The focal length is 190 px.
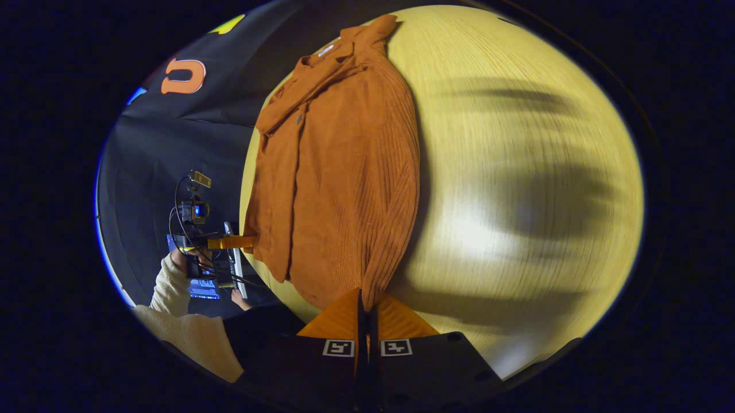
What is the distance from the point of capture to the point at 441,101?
119mm

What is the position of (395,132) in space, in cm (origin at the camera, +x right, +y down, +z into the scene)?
(2.1, -6.9, 13.1)

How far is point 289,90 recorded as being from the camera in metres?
0.321

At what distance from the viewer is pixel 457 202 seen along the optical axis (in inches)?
4.49

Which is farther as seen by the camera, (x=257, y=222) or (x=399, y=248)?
(x=257, y=222)

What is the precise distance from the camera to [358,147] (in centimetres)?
16.0

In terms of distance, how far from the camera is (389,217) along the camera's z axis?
12.5 cm

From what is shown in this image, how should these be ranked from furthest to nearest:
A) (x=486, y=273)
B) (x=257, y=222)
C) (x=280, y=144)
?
1. (x=257, y=222)
2. (x=280, y=144)
3. (x=486, y=273)

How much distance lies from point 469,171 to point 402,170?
0.158ft

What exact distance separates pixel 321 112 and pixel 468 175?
20.8 cm

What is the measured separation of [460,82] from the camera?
105 mm

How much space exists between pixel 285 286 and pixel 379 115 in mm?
330

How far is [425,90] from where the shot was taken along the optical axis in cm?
12.8

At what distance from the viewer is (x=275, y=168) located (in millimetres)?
306

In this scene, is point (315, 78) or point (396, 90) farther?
point (315, 78)

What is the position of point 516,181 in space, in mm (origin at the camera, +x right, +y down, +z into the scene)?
(92, -21, 87)

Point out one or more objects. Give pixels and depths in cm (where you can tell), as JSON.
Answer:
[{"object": "garment", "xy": [339, 172], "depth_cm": 17.5}, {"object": "lit screen", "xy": [204, 288]}]

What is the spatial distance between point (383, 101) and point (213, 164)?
102.2cm
